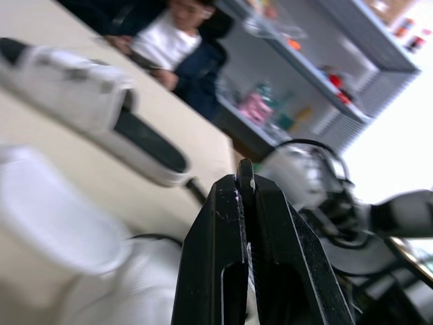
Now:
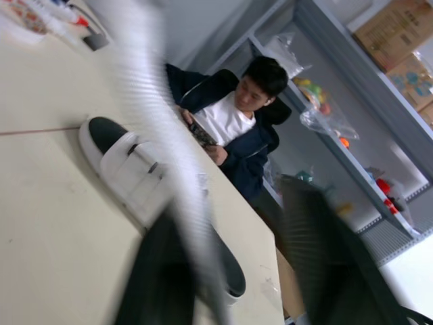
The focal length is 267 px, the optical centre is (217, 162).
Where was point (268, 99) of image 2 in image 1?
[203, 10]
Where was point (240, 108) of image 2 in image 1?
[180, 27]
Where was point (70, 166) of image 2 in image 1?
out of view
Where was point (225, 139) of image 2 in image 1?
[171, 62]
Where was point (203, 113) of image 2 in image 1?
[141, 40]
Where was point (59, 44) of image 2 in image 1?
out of view
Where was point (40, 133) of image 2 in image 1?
out of view
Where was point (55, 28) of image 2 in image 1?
out of view
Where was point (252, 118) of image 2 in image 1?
[196, 36]
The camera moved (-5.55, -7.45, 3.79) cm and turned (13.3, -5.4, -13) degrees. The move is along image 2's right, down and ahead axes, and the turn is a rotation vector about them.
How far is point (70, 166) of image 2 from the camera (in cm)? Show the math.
In image 1: out of view, so can't triangulate
Depth by eye ≈ 26.6 cm
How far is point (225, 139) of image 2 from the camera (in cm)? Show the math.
In image 1: (171, 62)
Lens distortion: small
Without the rotation = (171, 62) rotated by (-13.3, 5.4, 13) degrees = (214, 124)
Shift in y = 124 - 139 = -15 px
Pixels from centre = 124 - 162 = -38 px
Depth = (focal length * move down - pixels from centre * move ahead) / shift = (267 * (-7.45) - (-38) * 3.79) / (-15) = (-1989.15 - (-144.02)) / (-15) = -1845.13 / (-15) = 123.0 cm
